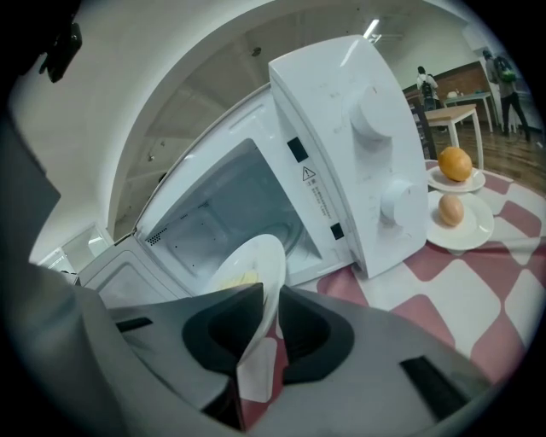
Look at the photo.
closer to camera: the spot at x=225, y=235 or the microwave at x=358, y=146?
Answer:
microwave at x=358, y=146
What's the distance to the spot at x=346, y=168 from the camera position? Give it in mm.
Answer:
83
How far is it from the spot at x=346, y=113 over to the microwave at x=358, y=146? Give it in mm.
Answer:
25
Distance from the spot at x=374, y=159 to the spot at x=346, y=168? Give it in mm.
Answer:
23
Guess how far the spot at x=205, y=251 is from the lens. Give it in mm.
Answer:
344
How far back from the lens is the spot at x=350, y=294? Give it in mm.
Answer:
127
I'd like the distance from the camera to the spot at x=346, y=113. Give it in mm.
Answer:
66
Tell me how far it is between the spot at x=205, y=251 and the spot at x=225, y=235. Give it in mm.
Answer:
99
